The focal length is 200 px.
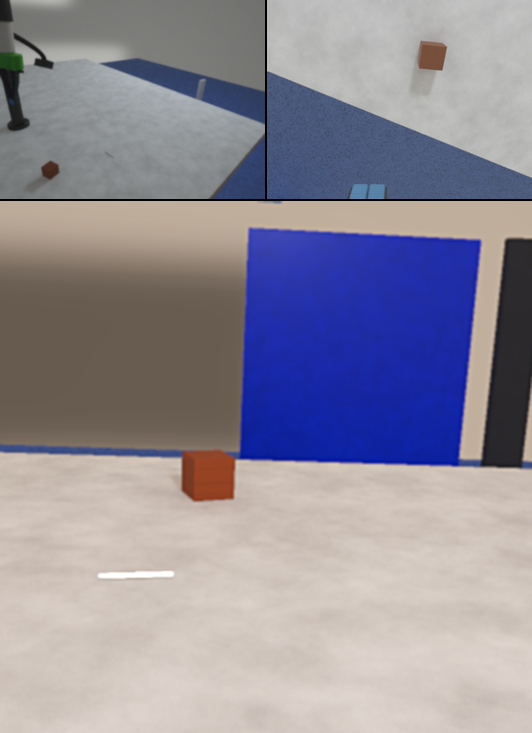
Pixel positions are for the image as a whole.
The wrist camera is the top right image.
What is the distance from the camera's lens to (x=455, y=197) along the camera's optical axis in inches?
67.00

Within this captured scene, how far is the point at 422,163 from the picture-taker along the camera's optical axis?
1.549m

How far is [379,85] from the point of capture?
359 millimetres

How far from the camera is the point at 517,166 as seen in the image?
0.436 meters

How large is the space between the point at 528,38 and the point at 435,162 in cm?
136.3

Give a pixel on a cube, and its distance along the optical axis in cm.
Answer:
(431, 55), 29.8 cm

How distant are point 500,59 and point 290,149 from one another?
1.612 meters

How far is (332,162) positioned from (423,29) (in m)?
1.499

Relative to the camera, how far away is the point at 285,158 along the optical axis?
60.97 inches

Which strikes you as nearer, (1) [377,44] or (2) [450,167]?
(1) [377,44]

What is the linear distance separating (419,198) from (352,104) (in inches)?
63.42

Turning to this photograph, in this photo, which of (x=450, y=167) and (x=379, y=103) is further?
(x=450, y=167)

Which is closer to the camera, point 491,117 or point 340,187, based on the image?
point 491,117

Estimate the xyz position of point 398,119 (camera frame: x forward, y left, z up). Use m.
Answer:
(0.390, 0.003, -0.040)

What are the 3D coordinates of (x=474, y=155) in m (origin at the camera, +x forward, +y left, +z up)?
(1.508, -0.572, -0.430)

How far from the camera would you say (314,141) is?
1476 millimetres

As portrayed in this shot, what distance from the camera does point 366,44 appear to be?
32.9 cm

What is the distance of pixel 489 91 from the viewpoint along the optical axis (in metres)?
0.361
